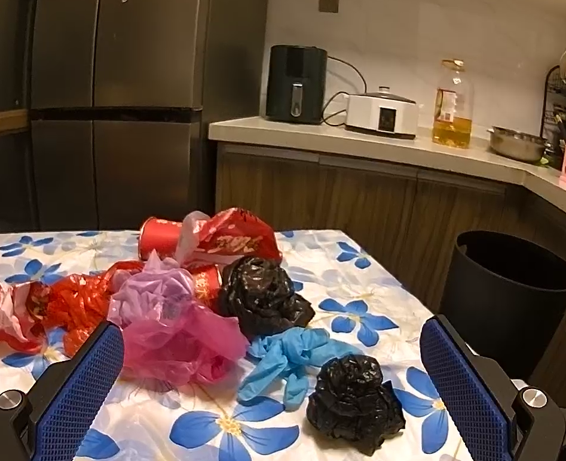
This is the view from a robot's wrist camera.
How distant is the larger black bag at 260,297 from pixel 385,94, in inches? 44.2 inches
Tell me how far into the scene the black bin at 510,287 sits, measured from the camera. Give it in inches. 15.8 inches
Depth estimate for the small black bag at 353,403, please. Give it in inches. 10.1 inches
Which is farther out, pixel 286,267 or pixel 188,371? Pixel 286,267
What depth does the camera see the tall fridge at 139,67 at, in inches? 36.1 inches
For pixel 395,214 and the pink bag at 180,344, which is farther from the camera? Pixel 395,214
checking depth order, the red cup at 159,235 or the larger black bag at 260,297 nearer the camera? The larger black bag
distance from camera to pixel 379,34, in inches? 53.4 inches
